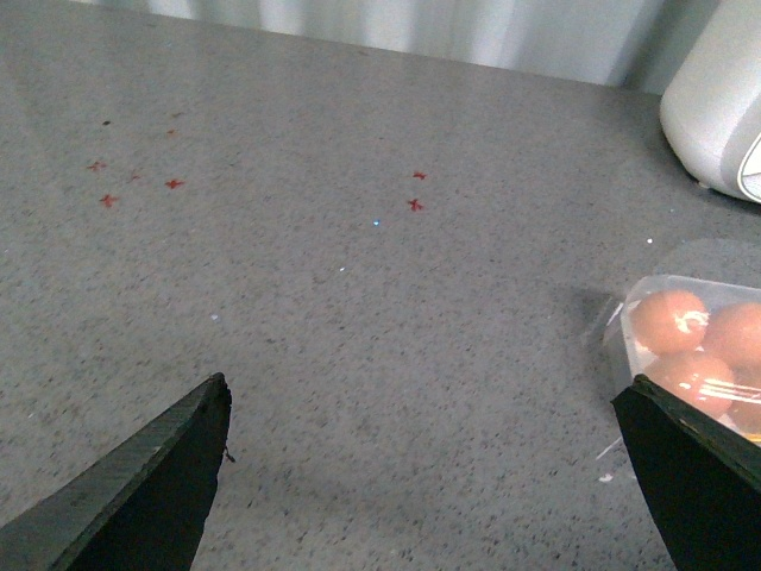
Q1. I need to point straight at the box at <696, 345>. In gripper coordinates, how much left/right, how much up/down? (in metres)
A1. right: 0.180 metres / down: 0.098 metres

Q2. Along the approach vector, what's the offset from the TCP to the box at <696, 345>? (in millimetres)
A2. 149 millimetres

